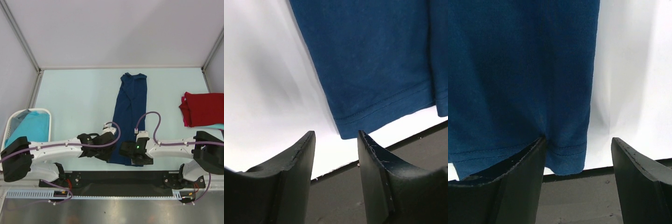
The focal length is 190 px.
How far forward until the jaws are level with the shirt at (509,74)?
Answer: 19mm
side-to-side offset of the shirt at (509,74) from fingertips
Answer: left: 44mm
